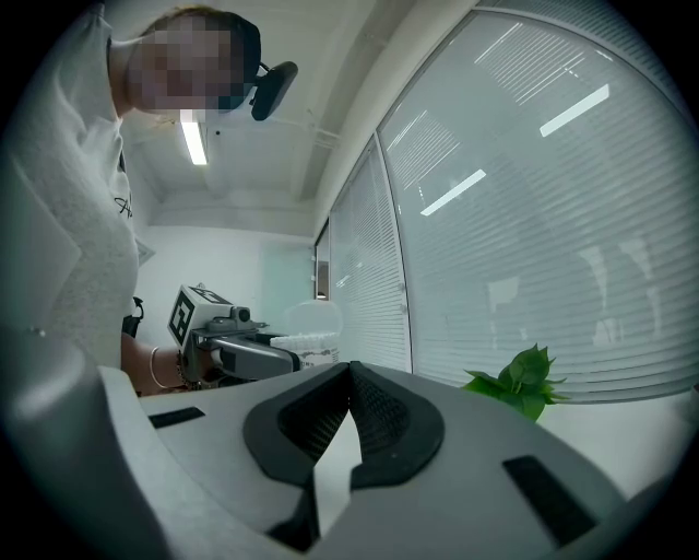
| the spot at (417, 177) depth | 64 cm |
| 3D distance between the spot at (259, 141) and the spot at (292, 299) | 231 cm |
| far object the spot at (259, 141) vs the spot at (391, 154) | The spot at (259, 141) |
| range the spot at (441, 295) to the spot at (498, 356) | 26 cm |
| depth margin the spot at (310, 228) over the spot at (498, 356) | 239 cm |
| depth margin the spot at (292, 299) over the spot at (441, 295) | 177 cm |
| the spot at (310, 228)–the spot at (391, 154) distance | 215 cm |
